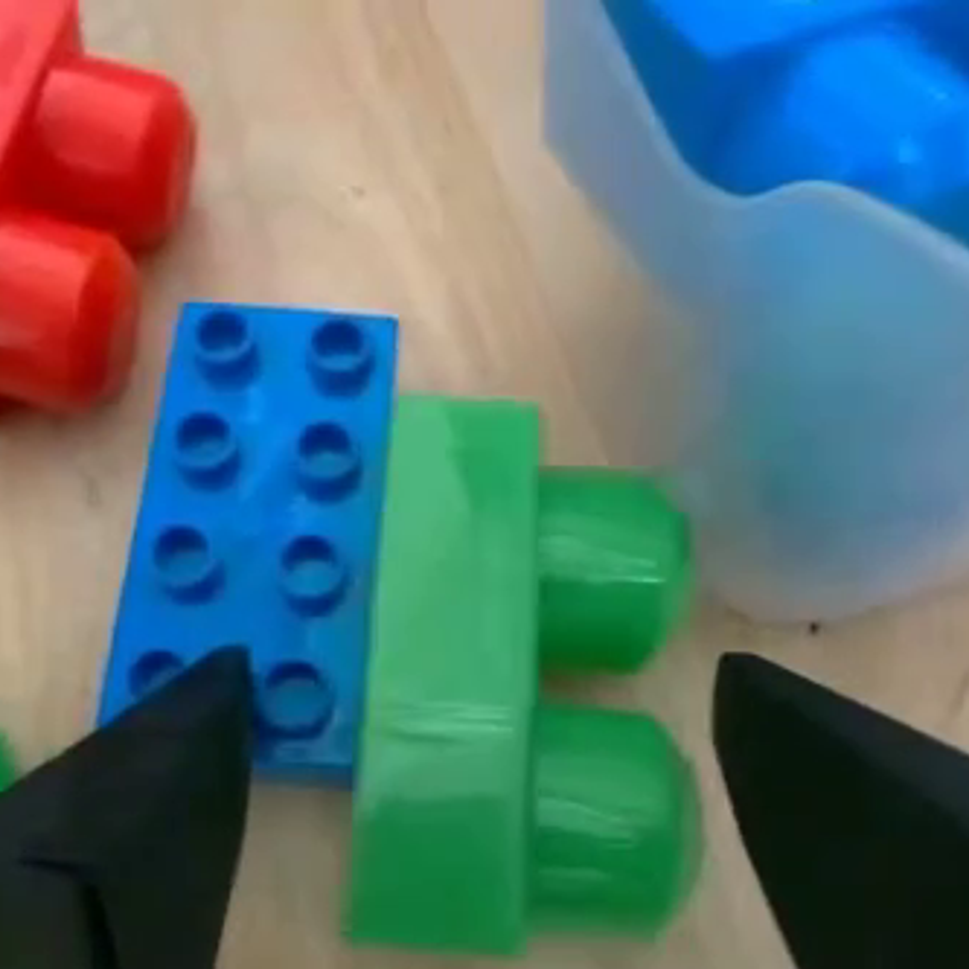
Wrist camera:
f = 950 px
- Sweeping your eyes across the image from left to right, which do you reach first, the flat blue block at (254, 539) or the green two-stud block at (484, 699)? Format: JSON
- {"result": "the flat blue block"}
- Sweeping the flat blue block at (254, 539) farther from the green two-stud block at (484, 699): fingers go on which side of the flat blue block at (254, 539), left or right, in the camera view? Format: JSON
- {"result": "right"}
